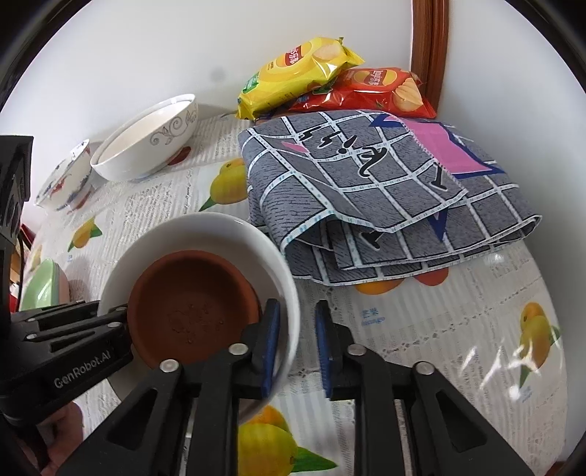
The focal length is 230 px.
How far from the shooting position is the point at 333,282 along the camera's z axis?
135mm

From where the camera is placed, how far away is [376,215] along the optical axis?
5.77 inches

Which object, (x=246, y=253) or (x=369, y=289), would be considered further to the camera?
(x=369, y=289)

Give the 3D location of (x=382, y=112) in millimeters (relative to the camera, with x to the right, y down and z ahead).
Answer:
(93, -151, 202)

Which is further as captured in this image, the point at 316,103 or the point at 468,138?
the point at 316,103

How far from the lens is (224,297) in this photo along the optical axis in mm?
121

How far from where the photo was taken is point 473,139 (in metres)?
0.289

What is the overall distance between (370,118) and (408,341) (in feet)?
0.664

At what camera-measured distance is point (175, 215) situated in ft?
0.696

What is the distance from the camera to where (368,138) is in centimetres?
18.7

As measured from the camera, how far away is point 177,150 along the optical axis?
10.21 inches

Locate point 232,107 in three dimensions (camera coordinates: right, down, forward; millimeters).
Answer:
(-125, -272, 357)

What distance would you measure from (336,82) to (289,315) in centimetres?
30.6

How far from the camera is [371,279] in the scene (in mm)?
141

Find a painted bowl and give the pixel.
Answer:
(66, 179)

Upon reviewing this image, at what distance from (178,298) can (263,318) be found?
58mm

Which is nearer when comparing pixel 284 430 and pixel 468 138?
pixel 284 430

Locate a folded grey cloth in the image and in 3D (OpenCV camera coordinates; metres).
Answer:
(385, 190), at (0.068, -0.046, 0.163)

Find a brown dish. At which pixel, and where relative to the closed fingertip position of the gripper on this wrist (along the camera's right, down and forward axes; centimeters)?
(194,311), offset (-6.1, 0.0, -1.0)

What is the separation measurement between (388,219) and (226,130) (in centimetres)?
28.5
